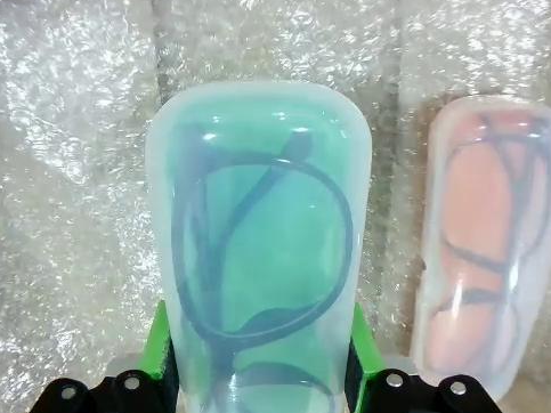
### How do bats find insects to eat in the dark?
Many bats use echolocation, making high-pitched calls and listening for the echoes.

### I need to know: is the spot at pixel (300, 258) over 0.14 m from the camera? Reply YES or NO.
NO.

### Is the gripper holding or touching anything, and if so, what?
Its jaws are around the lower part of the translucent green case.

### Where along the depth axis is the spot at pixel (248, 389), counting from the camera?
0.117 m.

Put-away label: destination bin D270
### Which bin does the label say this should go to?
Bin D270

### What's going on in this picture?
Two translucent cases with dark straps inside, one green and one pink, are seen over a shiny bubble-wrap-like surface, with a green and black gripper at the green one.

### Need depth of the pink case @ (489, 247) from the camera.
0.157 m.

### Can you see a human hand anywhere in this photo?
No, there isn't one.

